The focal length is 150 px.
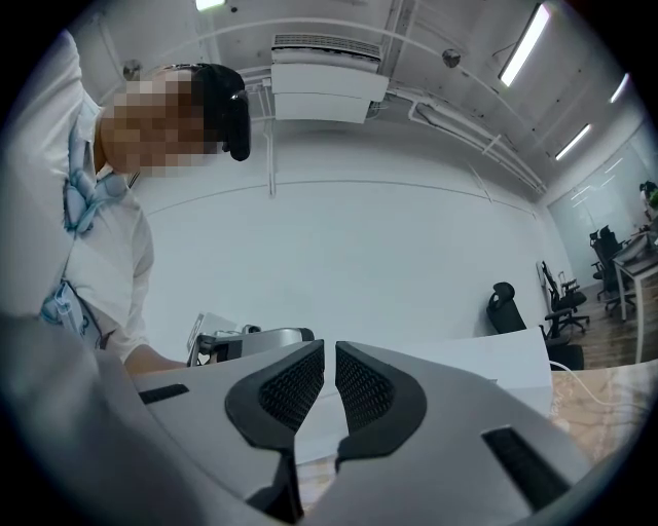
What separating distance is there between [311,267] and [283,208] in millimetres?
440

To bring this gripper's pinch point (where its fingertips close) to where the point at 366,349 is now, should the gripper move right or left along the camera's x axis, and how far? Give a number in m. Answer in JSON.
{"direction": "right", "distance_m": 0.029}

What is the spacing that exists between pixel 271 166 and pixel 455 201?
1.685m

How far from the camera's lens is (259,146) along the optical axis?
44.74 inches

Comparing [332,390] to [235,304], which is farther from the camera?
[235,304]

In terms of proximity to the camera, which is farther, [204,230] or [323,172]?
[323,172]

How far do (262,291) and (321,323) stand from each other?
13.48 inches

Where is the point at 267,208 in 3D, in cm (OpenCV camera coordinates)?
(-40.2, -35.9, 92.9)

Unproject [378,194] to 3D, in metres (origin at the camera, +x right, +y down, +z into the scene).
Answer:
(0.363, -0.518, 1.081)

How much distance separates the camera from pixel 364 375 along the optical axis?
0.234 ft

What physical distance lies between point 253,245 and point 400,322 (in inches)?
37.00

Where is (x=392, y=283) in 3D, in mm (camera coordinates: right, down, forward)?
(359, 112, 864)

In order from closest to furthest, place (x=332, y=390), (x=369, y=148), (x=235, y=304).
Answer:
(x=332, y=390), (x=235, y=304), (x=369, y=148)

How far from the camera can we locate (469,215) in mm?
1194

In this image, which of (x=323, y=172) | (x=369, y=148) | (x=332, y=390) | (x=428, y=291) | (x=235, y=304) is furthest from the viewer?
(x=369, y=148)

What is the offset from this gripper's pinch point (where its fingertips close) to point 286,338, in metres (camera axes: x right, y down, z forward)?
(-0.025, 0.001, -0.003)

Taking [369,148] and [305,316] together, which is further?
[369,148]

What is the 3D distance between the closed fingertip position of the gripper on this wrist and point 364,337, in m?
0.744

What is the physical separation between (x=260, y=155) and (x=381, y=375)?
5.042 feet

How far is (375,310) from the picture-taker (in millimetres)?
801

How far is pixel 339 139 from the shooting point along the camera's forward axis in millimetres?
1296

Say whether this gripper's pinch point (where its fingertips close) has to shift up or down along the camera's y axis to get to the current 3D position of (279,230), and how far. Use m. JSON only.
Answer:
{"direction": "up", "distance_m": 0.250}

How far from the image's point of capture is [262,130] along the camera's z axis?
1227 millimetres

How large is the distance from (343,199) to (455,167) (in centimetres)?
174.7

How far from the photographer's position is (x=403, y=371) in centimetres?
6.2

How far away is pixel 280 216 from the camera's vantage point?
91.9cm

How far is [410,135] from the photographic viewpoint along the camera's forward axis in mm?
1563
